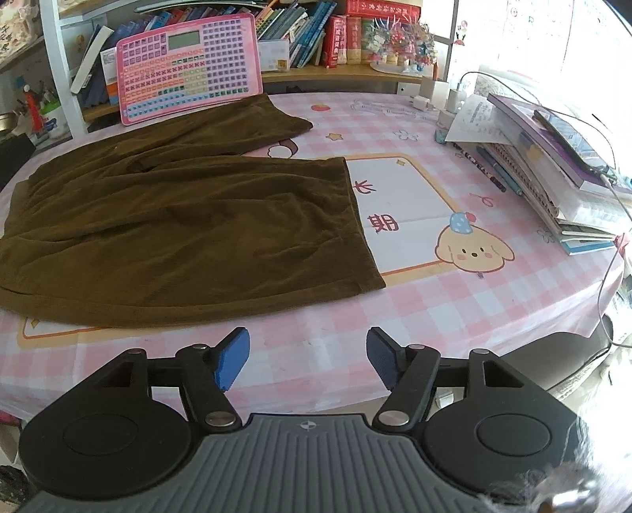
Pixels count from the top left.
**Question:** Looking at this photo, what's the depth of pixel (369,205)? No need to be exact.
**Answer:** 12 in

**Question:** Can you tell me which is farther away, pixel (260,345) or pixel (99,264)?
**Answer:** Pixel (99,264)

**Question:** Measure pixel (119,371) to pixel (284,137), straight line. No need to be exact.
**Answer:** 16 in

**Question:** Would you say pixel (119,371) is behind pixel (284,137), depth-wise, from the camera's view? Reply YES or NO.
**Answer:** NO

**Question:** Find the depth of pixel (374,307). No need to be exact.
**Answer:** 9 in

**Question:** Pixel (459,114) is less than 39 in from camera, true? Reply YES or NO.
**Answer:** YES

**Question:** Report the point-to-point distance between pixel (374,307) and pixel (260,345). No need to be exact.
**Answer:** 4 in

